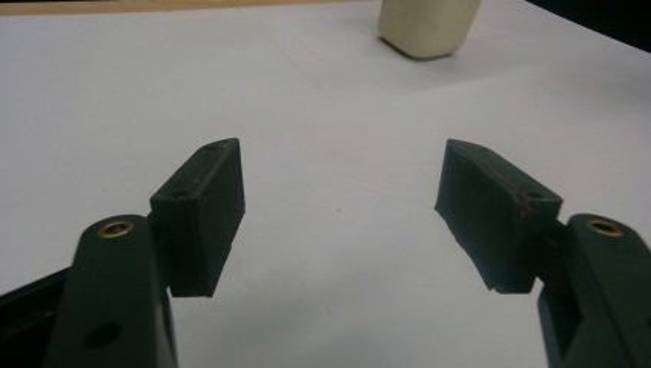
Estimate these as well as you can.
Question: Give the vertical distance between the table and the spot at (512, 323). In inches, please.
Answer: ~0 inches

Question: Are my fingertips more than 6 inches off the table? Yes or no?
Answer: No

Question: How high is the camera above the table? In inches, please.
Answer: ~6 inches

